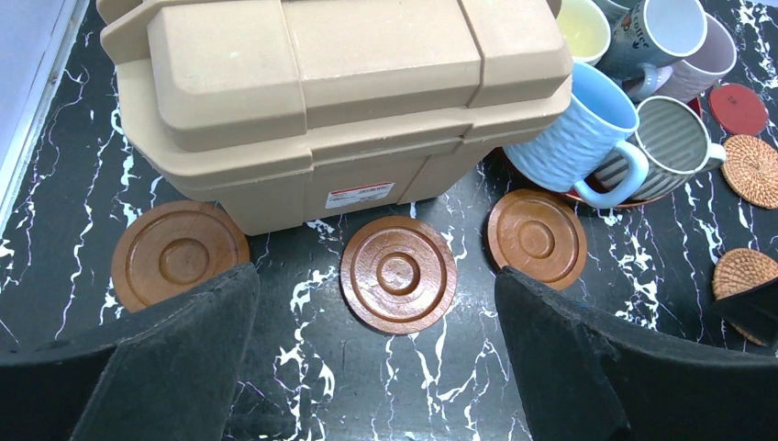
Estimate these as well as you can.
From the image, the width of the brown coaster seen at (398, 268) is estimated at 109 millimetres.
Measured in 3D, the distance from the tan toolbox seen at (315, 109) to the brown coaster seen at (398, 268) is 218 millimetres.
